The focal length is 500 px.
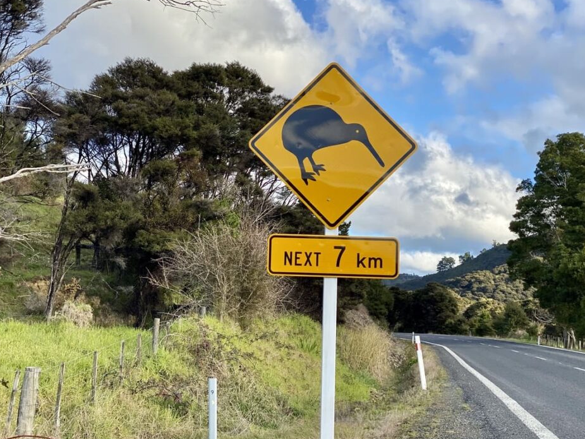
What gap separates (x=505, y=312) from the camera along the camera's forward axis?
187ft

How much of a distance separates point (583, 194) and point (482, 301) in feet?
154

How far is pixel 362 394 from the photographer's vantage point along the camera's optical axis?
1210 cm

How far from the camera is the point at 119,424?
21.1 ft

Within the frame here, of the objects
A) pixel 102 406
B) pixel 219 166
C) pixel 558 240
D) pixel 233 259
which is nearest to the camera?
pixel 102 406

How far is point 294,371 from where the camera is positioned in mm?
12649

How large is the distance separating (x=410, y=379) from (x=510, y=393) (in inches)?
170

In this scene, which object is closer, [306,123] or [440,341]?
[306,123]

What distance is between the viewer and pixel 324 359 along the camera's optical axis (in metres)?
2.88

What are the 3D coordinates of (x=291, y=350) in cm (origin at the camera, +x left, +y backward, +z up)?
(3, -1445, -377)

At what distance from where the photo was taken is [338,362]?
15782 millimetres

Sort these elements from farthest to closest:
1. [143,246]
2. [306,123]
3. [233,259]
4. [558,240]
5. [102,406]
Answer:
[558,240] → [143,246] → [233,259] → [102,406] → [306,123]

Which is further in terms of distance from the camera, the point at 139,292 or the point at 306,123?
the point at 139,292

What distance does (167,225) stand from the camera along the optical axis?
22143mm

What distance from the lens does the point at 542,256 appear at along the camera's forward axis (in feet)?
113

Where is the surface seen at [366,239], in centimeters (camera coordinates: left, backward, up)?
(-42, -286, -11)

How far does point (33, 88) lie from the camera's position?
1575 centimetres

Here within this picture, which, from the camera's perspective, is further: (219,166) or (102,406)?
(219,166)

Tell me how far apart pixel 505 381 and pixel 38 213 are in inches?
1223

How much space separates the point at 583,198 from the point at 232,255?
2372 cm

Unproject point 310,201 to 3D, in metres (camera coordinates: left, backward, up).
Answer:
(-0.11, -2.97, 0.11)

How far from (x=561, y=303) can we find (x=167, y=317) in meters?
23.5

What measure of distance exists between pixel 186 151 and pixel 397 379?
14.5 meters
